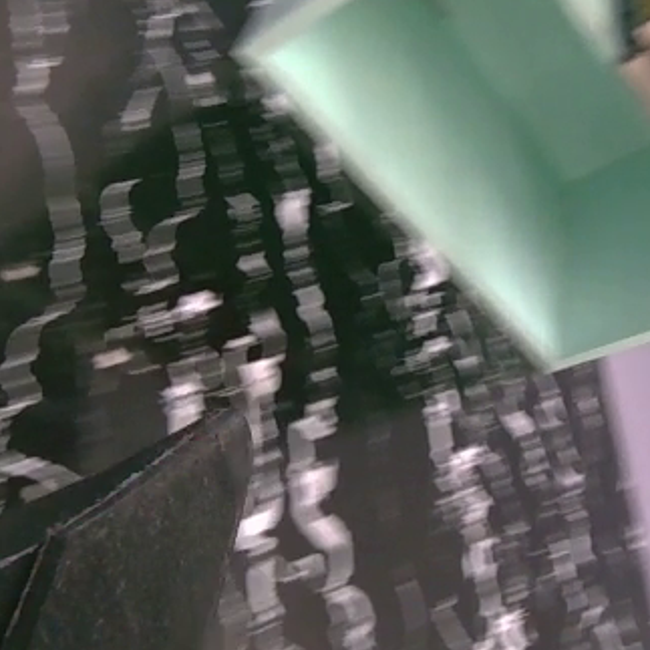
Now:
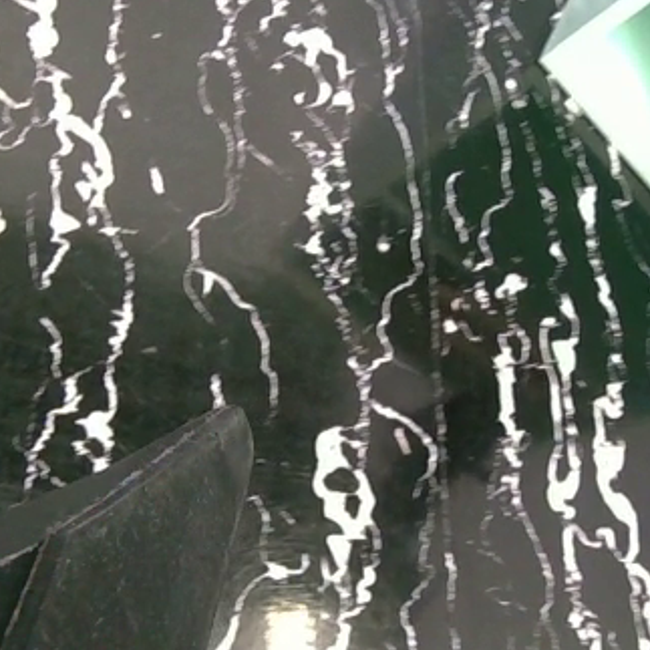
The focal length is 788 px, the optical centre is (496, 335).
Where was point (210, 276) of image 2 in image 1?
out of view
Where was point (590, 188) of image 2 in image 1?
[299, 192]
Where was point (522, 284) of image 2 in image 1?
[215, 302]
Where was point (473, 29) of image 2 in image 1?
[145, 16]
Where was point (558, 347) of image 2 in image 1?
[257, 367]
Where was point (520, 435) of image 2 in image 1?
hidden
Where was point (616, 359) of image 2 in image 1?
[328, 373]
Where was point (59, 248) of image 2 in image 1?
out of view
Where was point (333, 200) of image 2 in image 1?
out of view
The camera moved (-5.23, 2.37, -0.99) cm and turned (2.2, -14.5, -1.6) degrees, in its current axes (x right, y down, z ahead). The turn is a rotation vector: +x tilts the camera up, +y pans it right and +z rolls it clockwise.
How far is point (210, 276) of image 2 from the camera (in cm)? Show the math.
Match in image 1: out of view, so can't triangulate
Depth by eye ≈ 29.3 cm
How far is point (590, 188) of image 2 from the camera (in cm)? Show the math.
Match in image 1: (299, 192)
Lens distortion: small
Corrected for the turn = (299, 192) rotated by (-2.2, 14.5, 1.6) degrees = (506, 224)
Parallax in x = 506 − 590 = -84 px
Pixels from centre = 506 − 496 = 10 px
Depth = (focal length × move right − pixels from centre × move ahead) ÷ parallax = (788 × (-5.23) − 10 × (-0.99)) ÷ (-84) = (-4121.24 − (-9.9)) ÷ (-84) = -4111.34 ÷ (-84) = 48.9 cm
